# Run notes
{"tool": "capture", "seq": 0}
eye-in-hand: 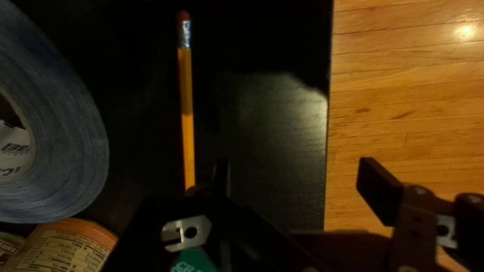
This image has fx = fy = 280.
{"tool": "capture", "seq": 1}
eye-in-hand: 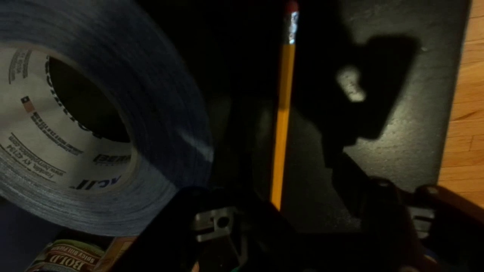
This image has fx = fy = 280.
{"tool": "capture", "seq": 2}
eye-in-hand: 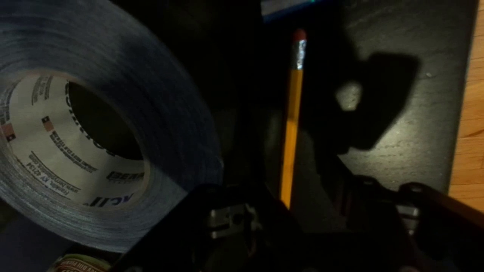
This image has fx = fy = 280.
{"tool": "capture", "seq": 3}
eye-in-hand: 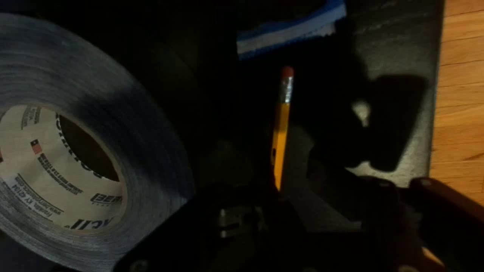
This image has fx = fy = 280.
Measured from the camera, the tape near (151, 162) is 130 mm away.
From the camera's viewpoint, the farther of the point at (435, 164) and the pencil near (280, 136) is the point at (435, 164).
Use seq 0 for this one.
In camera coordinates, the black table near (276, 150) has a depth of 197 mm.
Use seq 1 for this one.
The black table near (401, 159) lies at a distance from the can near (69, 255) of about 276 mm.
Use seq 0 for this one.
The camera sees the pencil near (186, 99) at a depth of 174 mm.
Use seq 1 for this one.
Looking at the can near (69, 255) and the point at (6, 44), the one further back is the can near (69, 255).
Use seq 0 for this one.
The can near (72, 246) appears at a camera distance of 217 mm.
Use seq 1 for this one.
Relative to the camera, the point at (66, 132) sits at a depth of 178 mm.
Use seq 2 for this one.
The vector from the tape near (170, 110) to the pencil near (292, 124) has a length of 74 mm.
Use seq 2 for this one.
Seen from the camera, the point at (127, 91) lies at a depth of 118 mm.
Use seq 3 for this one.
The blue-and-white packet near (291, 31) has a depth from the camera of 123 mm.
